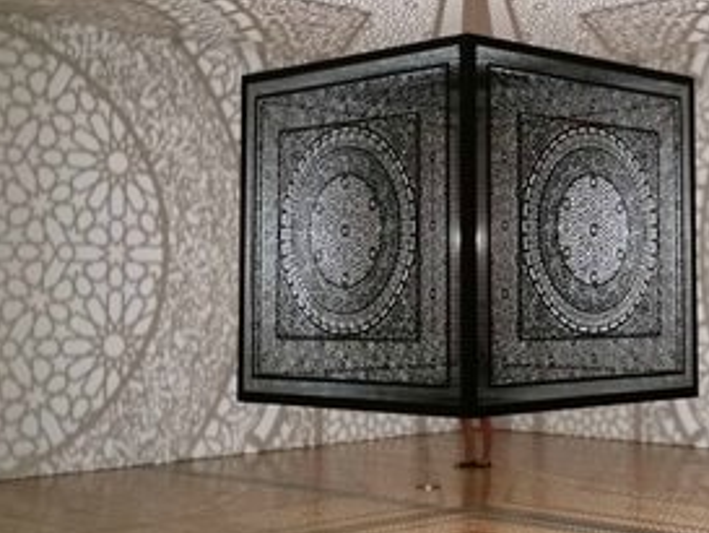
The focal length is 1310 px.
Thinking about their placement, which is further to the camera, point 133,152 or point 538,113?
point 133,152

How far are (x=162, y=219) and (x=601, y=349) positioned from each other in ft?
17.2

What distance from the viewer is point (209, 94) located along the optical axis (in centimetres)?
875

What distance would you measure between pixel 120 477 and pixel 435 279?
4898 mm

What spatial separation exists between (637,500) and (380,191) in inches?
136

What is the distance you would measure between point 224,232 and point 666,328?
5.36 meters

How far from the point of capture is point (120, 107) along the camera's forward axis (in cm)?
829

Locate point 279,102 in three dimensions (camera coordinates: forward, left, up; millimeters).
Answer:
(3905, 217, 482)

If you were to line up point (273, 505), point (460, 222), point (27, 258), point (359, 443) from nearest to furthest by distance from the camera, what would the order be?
1. point (460, 222)
2. point (273, 505)
3. point (27, 258)
4. point (359, 443)

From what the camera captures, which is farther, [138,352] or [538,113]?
[138,352]

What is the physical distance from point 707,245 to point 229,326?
10.7 feet

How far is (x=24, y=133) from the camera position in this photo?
7894mm

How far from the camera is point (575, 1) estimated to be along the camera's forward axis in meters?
7.32

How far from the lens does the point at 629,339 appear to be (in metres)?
3.70

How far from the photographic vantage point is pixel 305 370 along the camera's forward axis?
381 cm

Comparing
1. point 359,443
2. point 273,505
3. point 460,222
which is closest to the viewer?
point 460,222

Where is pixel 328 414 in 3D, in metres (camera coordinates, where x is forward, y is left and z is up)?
(9.41, 0.17, -1.05)

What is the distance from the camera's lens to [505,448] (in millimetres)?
8912

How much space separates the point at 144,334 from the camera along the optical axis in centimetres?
842

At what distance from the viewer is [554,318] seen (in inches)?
136

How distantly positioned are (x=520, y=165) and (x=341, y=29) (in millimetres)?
4770

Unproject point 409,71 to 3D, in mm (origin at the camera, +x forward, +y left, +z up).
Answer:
(3428, -144, 510)

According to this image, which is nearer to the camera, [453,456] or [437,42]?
[437,42]
